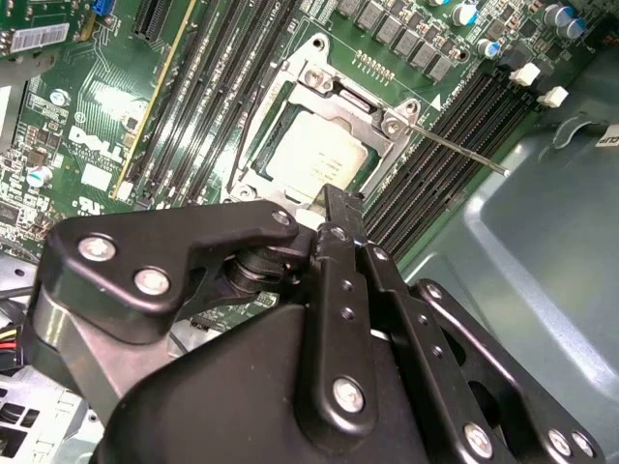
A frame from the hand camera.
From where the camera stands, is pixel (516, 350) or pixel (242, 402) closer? Pixel (242, 402) is nearer the lens.
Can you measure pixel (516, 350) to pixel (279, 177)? Approximately 13.6 cm.
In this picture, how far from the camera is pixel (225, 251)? Maybe 9.6 cm.
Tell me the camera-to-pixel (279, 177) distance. About 20.1 cm from the camera.
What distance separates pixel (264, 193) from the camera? That's 20.6 cm.
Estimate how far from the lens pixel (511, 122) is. Approximately 19.7 cm.
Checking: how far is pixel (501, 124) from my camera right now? 19.7 cm, roughly.
